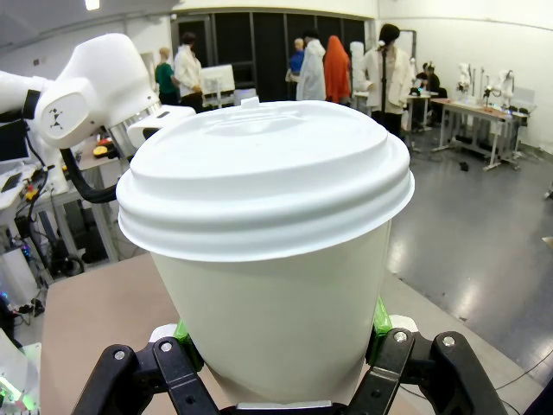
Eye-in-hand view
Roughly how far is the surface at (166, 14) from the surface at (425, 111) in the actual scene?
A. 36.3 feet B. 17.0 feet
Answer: B
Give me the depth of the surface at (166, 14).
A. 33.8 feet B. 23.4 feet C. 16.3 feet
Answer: C
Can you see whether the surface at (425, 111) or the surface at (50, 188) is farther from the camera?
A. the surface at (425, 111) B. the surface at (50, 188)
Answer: A
